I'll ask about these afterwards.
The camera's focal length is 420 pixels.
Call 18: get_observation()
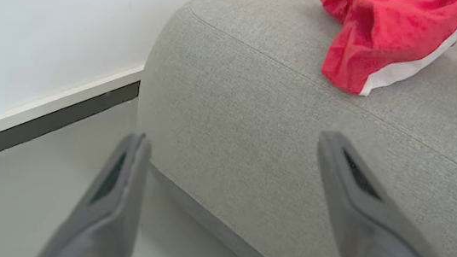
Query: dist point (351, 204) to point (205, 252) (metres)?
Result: 0.558m
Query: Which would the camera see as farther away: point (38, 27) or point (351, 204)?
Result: Point (38, 27)
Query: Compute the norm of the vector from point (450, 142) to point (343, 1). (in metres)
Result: 0.184m
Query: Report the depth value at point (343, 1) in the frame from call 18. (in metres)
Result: 0.445m
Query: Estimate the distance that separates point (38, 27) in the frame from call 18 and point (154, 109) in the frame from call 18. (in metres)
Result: 0.246m
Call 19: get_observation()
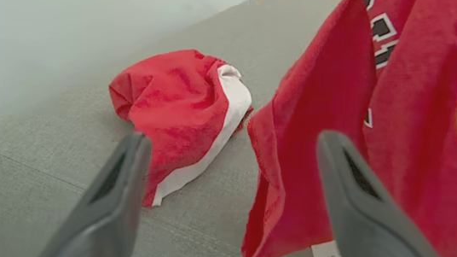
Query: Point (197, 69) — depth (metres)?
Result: 0.469m
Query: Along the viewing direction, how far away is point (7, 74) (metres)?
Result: 0.726m
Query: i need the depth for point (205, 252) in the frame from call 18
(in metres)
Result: 0.614m
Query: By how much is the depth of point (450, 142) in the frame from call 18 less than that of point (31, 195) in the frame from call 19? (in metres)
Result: 0.091m
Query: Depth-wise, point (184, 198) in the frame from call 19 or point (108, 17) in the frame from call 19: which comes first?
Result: Point (184, 198) in the frame from call 19
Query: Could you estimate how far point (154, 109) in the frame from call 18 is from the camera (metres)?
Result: 0.539m
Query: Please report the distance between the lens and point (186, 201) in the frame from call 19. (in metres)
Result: 0.419m
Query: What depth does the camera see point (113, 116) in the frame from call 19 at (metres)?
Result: 0.523m
